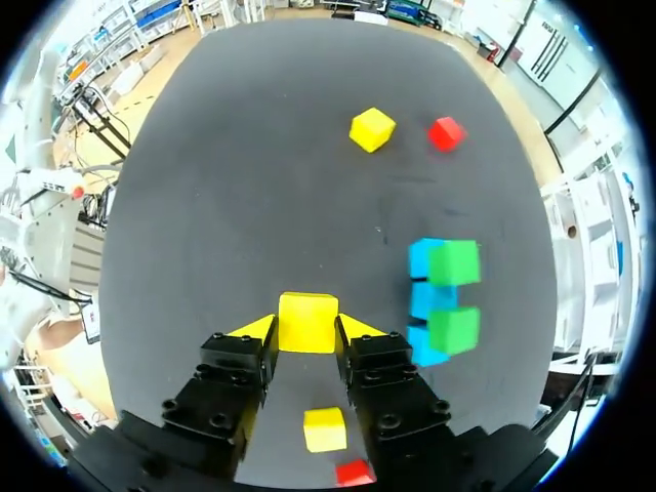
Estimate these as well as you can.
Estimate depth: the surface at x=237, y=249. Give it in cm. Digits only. 18.0
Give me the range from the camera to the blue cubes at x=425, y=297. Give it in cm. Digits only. 14.8
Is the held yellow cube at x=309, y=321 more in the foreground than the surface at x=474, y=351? yes
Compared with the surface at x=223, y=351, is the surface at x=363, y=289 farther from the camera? yes
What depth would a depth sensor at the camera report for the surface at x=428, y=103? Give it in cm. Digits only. 23.6
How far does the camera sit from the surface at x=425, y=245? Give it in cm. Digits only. 15.6
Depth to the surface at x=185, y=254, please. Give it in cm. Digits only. 17.7
